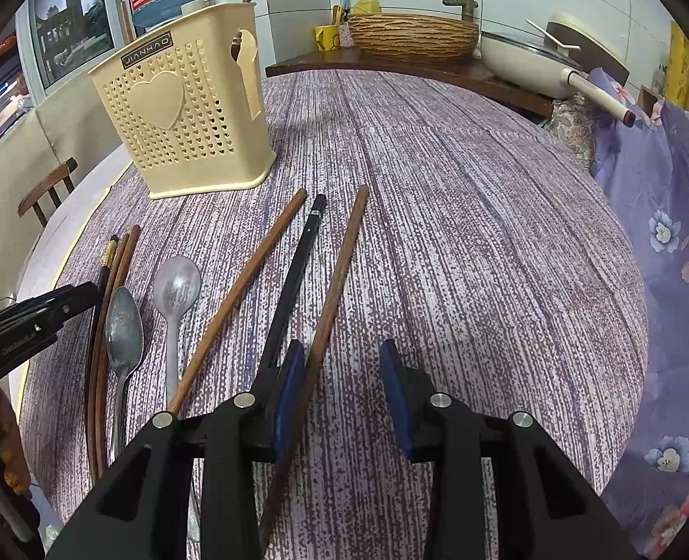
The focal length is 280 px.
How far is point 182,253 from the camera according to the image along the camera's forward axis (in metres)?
0.178

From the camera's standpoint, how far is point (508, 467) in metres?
0.051

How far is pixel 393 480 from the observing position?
0.310 feet

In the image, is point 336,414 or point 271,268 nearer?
point 336,414

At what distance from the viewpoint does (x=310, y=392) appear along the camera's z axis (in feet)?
0.397

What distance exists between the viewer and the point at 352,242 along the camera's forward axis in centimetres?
17.3

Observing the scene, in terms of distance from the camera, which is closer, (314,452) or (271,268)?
(314,452)

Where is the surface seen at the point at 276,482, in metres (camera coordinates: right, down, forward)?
(-0.029, 0.088, 0.095)

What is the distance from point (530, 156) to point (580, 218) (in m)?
0.104

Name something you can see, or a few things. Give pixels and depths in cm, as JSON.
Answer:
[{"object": "brown chopstick", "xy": [341, 274], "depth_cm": 15.9}, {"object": "black chopstick", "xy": [294, 274], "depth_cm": 15.9}]

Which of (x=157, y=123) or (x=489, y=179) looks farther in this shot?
(x=489, y=179)

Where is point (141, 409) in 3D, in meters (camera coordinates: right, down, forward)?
(-0.112, 0.072, 0.112)

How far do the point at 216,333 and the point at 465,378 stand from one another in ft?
0.414

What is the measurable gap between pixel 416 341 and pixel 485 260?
72 millimetres

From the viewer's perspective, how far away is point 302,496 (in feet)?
0.301

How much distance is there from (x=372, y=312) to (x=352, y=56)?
2.696 ft

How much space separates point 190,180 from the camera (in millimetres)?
213

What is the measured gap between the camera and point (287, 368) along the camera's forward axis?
95 mm
